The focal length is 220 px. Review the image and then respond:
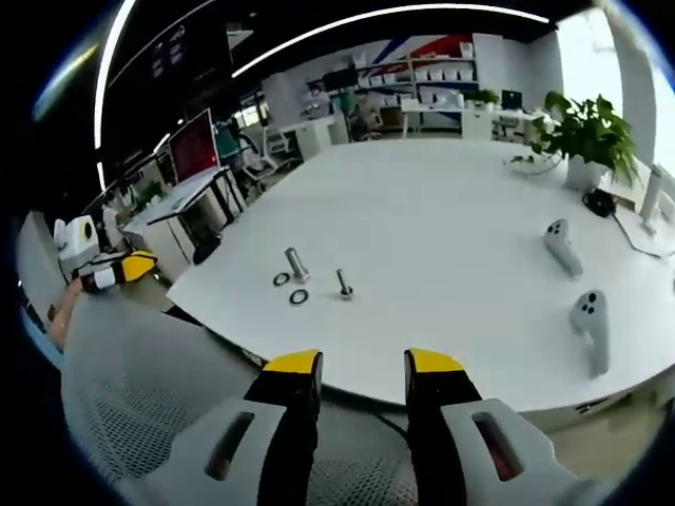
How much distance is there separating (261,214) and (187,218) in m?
2.070

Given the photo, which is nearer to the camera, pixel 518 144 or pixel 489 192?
pixel 489 192

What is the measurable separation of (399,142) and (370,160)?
29.5 cm

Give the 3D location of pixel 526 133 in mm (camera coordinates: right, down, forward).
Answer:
(2415, -1672, 2047)

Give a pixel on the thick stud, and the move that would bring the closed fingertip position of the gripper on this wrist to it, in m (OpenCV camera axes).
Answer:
(294, 264), offset (-0.112, -0.037, 0.253)

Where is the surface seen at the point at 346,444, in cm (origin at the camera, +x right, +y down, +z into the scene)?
(-0.7, 22.0, 18.7)

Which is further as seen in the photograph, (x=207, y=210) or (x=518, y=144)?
(x=207, y=210)

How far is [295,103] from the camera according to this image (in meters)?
4.403

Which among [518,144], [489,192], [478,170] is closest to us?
[489,192]

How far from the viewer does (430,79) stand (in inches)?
141.02

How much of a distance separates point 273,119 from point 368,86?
8.070ft

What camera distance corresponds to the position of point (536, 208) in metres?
0.423

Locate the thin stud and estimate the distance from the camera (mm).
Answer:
(344, 281), 344 mm

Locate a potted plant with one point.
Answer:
(585, 132)

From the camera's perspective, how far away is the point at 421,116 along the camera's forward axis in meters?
4.185

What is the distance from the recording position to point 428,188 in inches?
23.16

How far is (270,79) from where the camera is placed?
157.31 inches

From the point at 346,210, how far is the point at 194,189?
1.762ft

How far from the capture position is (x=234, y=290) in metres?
0.428

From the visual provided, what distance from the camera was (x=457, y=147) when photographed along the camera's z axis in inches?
33.84
